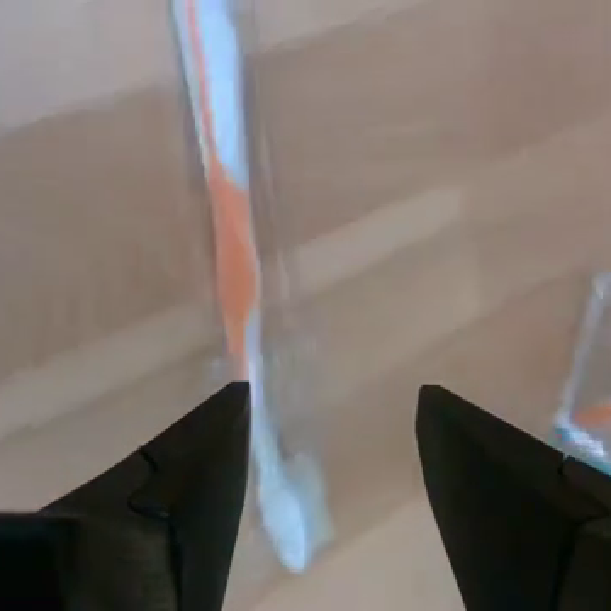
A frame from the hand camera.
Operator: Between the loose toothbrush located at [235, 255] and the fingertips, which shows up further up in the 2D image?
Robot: the loose toothbrush located at [235, 255]
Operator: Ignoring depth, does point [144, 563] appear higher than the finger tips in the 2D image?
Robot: nope
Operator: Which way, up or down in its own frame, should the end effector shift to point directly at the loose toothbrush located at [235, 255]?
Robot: up
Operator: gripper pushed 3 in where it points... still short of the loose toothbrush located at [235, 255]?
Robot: nope
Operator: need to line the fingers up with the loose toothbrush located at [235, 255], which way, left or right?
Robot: left
